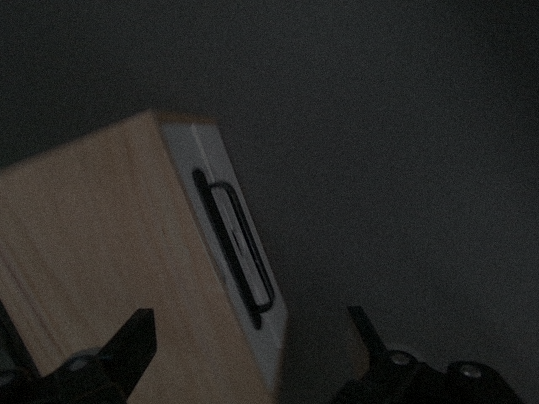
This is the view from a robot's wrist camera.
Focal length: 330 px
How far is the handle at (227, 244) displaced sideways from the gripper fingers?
Left 42 millimetres

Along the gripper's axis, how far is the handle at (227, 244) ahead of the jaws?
217 millimetres

